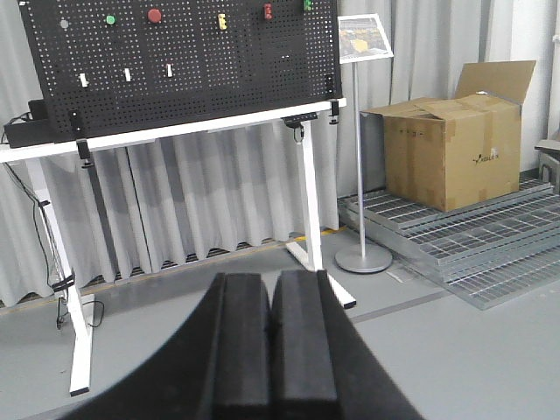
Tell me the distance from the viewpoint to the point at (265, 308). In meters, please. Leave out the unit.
0.10
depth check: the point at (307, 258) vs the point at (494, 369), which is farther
point at (307, 258)
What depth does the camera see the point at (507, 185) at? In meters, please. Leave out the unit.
2.18
